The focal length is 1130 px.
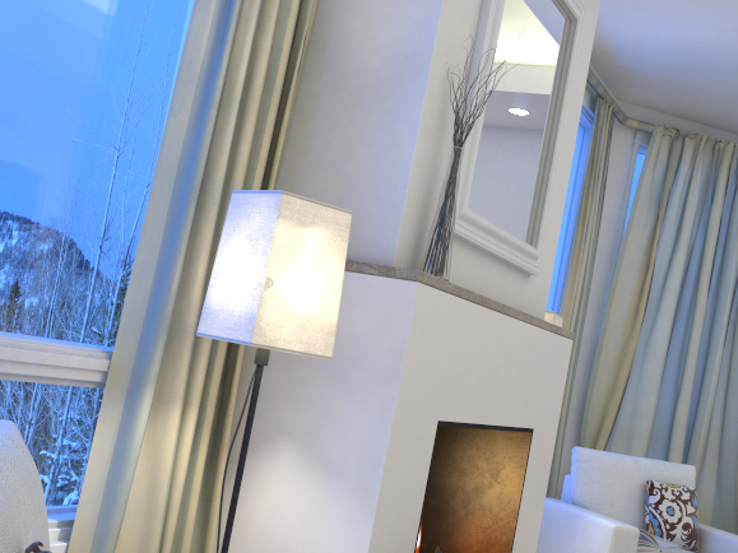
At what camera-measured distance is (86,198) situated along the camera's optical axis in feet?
8.02

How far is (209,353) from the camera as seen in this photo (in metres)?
2.60

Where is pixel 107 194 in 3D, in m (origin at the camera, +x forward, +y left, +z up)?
(2.51, 0.57, 0.18)

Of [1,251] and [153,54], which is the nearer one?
[1,251]

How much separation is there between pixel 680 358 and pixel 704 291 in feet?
1.25

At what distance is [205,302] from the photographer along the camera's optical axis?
7.88 ft

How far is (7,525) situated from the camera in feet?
4.31

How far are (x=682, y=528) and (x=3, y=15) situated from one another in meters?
3.69

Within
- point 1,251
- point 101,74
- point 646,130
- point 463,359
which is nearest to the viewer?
point 1,251

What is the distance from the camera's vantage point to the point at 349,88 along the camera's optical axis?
9.54ft

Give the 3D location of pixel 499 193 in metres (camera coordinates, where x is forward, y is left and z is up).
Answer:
(3.36, -0.39, 0.25)

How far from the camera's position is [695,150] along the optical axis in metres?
5.97

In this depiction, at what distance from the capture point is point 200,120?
8.34 ft

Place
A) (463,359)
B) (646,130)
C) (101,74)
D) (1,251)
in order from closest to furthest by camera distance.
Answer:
(1,251), (101,74), (463,359), (646,130)

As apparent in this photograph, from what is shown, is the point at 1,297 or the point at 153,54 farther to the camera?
the point at 153,54

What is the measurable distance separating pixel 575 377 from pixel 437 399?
10.1 ft

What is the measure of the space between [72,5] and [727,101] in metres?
4.04

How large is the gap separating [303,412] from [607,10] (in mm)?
2627

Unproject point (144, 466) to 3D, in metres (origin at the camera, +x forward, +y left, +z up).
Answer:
(2.52, 0.50, -0.42)

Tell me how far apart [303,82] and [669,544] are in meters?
2.66

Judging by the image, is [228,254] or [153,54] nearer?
[228,254]

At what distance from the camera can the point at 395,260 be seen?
279 cm

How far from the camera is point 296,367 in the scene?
2784 mm
